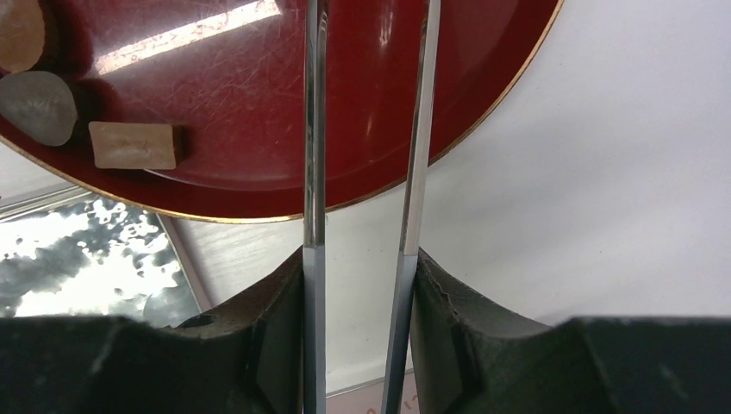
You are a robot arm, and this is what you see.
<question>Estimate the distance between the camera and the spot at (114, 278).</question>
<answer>Somewhere near 20.3 cm.</answer>
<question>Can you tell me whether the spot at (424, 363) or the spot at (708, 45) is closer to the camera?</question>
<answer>That would be the spot at (424, 363).</answer>
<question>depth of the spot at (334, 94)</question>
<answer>18.7 cm, roughly.</answer>
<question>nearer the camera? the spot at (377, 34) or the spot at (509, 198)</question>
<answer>It's the spot at (377, 34).</answer>
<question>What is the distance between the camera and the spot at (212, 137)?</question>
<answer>Roughly 18.7 cm.</answer>
